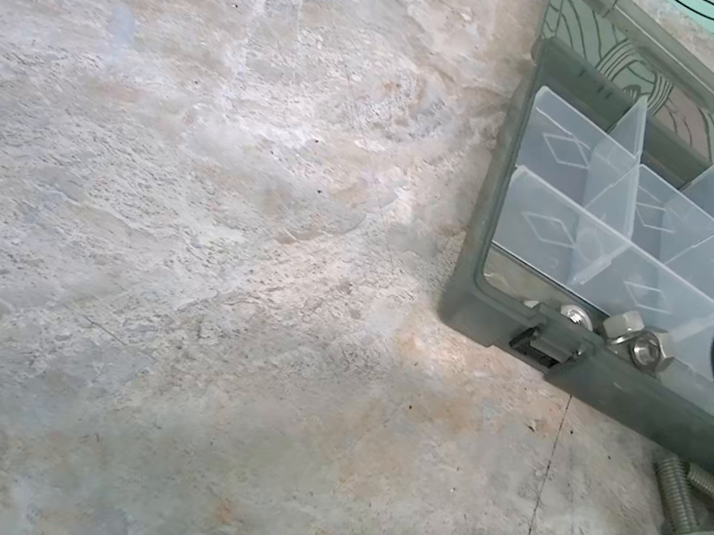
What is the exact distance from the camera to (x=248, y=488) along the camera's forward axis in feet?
0.682

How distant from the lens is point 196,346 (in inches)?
8.91

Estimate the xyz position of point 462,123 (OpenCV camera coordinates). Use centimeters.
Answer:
(7.0, -8.6, 33.4)

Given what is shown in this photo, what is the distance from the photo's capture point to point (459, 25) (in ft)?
1.236

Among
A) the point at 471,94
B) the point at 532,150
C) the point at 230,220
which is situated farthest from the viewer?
the point at 471,94

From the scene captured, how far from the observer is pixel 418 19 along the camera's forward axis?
36.4cm

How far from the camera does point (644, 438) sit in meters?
0.271

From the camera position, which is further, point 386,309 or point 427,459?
point 386,309

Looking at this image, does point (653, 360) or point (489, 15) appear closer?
point (653, 360)

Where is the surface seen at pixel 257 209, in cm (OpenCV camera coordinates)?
(-4.2, -2.4, 26.2)

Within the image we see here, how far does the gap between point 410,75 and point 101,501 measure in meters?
0.263

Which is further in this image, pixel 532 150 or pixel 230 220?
pixel 532 150

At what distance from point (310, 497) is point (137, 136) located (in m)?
0.163

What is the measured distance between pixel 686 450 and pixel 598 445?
0.054m

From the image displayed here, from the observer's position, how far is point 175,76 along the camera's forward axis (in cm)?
28.0

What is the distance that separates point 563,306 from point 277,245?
0.510 feet

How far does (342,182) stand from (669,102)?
1.139ft

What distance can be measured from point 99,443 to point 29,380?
0.030 meters

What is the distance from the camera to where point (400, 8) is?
36.2 centimetres

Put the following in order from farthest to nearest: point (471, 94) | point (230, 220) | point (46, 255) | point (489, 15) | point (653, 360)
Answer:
1. point (489, 15)
2. point (471, 94)
3. point (653, 360)
4. point (230, 220)
5. point (46, 255)

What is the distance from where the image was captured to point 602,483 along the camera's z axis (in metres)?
0.251

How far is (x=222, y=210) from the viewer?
25.6cm

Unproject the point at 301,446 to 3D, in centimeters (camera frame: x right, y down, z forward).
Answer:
(-2.0, 6.9, 22.0)
